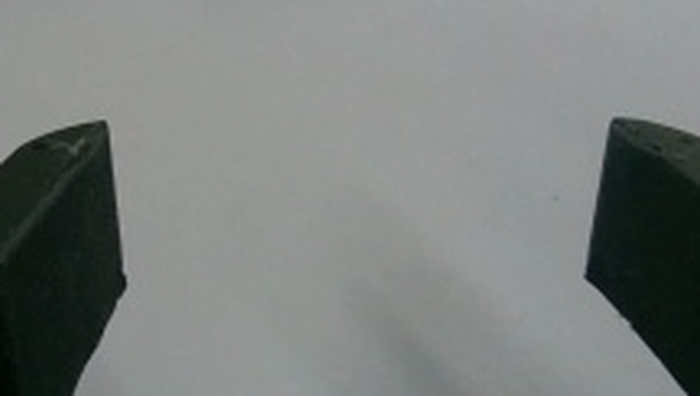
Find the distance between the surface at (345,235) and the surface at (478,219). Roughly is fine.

They're about 3 centimetres apart.

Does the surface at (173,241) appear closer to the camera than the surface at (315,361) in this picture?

nope

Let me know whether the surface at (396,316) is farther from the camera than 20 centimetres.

nope

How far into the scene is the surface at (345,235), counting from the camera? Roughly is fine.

Roughly 18 centimetres from the viewpoint.

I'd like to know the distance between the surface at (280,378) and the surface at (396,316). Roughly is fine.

Roughly 3 centimetres.

